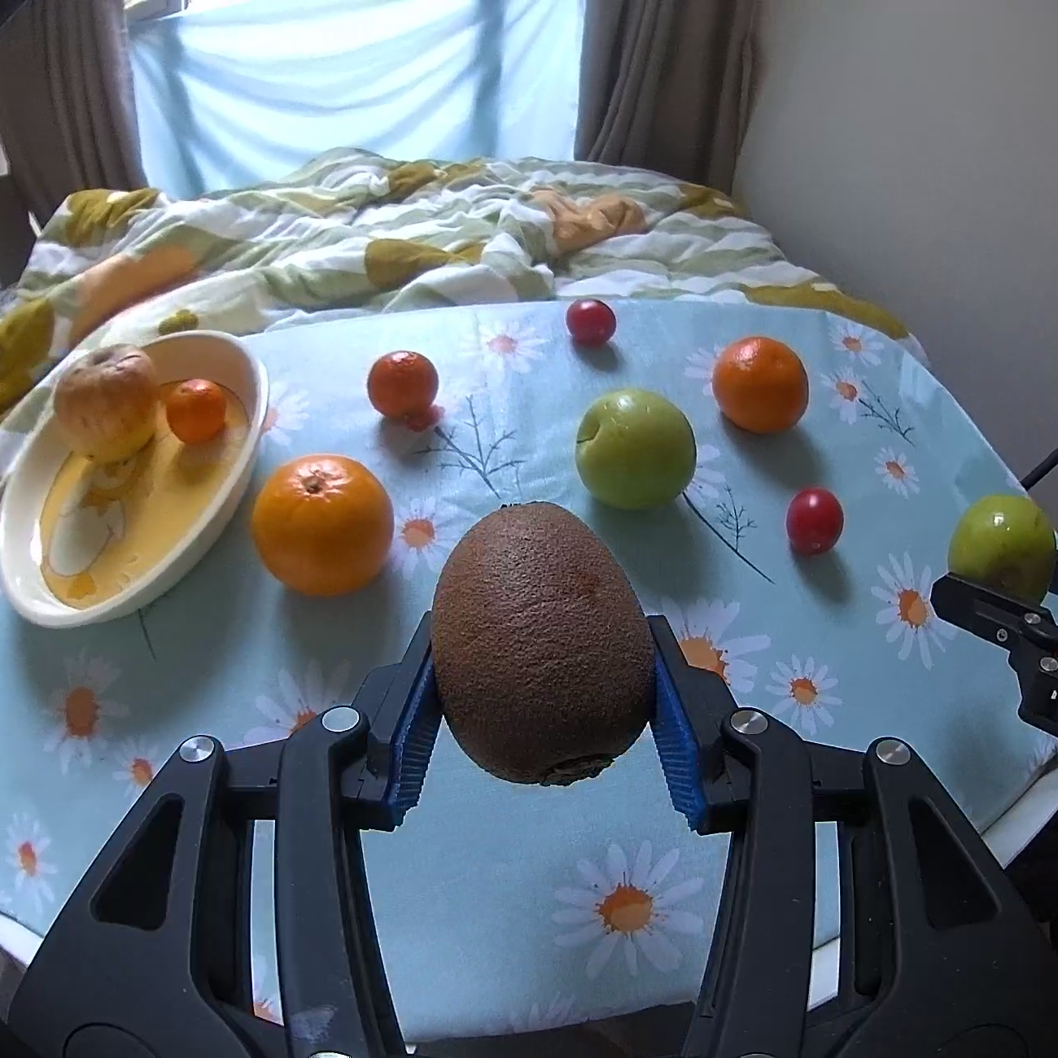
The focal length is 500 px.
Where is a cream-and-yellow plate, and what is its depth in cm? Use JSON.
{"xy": [118, 556], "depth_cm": 18.7}
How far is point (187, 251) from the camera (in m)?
0.62
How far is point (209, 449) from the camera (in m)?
0.23
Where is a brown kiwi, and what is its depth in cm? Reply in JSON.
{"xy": [543, 648], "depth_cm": 9.1}
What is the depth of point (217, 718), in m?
0.16
